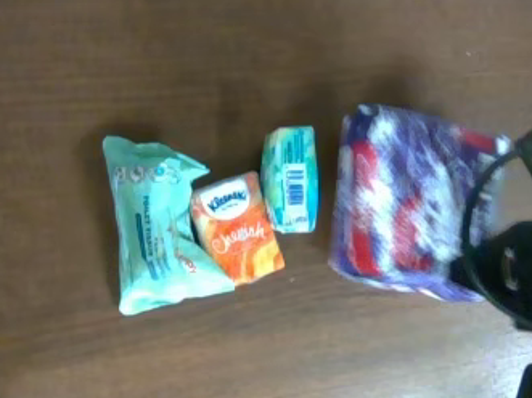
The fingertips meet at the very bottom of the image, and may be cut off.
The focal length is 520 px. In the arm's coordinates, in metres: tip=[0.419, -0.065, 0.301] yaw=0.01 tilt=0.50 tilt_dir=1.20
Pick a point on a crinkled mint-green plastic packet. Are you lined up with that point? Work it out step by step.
Crinkled mint-green plastic packet: pixel (169, 270)
Where the gripper would land: (182, 263)
Offset right in the image ≈ -0.008 m
Offset up in the image ≈ -0.005 m
Image right, in the arm's axes = (cos(yaw), sin(yaw)) = (cos(0.01), sin(0.01)) = (1.000, 0.010)
Image up, in the arm's axes = (-sin(yaw), cos(yaw)) = (-0.010, 1.000)
Move = offset right × image right + offset up × image up = -0.008 × (1.000, 0.010) + (-0.005) × (-0.010, 1.000) = (-0.008, -0.005) m
New position = tip + move = (0.419, -0.065) + (-0.008, -0.005) = (0.411, -0.070) m
Length of the move = √((-0.008)² + (-0.005)²) = 0.009 m
Lined up (within 0.02 m)? 0.009 < 0.02, so yes
